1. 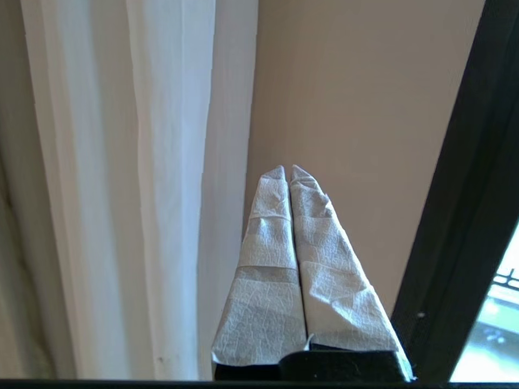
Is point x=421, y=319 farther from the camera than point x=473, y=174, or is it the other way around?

Point x=421, y=319

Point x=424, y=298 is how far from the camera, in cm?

52.2 centimeters

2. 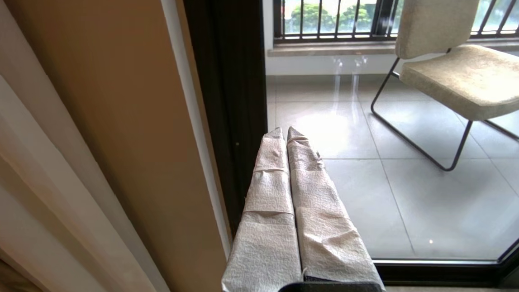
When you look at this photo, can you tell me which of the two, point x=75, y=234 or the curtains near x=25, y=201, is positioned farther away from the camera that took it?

Point x=75, y=234

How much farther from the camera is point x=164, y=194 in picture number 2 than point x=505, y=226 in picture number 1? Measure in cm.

18.6 centimeters

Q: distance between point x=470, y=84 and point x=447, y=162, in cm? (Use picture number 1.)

9.9 centimeters

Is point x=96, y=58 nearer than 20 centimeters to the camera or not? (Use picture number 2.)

No

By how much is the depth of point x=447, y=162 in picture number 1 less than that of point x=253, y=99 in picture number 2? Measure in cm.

18.1 centimeters

